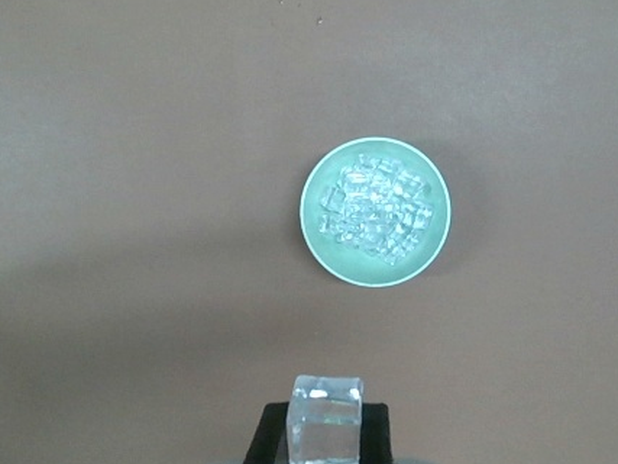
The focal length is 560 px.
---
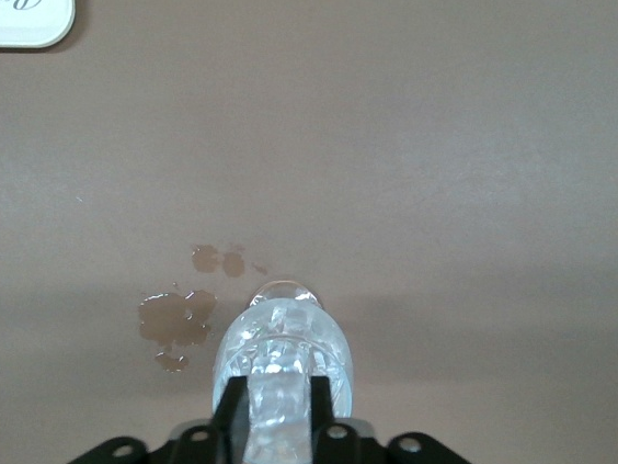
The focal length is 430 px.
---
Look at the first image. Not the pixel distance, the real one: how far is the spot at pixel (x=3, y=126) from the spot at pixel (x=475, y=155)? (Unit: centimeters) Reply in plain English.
Somewhere around 46.4 centimetres.
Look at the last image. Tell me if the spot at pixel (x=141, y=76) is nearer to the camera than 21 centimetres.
No.
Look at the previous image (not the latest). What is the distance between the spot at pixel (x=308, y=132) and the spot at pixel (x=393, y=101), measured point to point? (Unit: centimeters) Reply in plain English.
That's roughly 8.8 centimetres.
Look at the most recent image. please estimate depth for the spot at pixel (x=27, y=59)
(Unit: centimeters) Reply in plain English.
It's about 37.2 centimetres away.
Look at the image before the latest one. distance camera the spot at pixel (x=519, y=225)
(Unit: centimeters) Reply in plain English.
About 53.4 centimetres.
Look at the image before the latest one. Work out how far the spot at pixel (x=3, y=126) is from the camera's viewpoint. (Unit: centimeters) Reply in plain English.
The camera is 57.8 centimetres from the spot at pixel (x=3, y=126).
